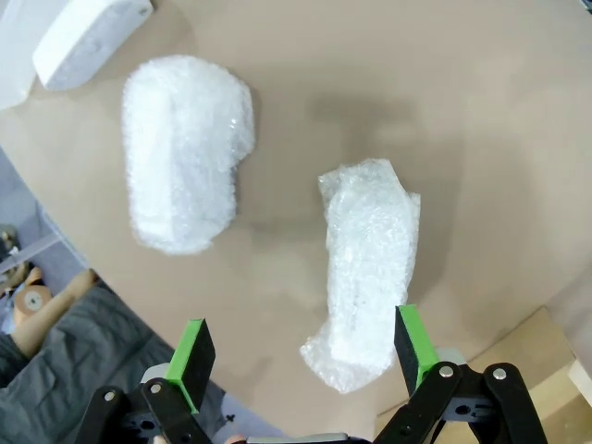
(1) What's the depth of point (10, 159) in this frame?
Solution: Depth: 39.2 centimetres.
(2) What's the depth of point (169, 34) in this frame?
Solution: Depth: 27.3 centimetres.
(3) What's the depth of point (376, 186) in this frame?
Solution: Depth: 19.6 centimetres.
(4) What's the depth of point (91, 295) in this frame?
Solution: Depth: 52.0 centimetres.
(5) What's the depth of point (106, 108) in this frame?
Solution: Depth: 31.7 centimetres.
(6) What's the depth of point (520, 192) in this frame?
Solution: Depth: 24.5 centimetres.
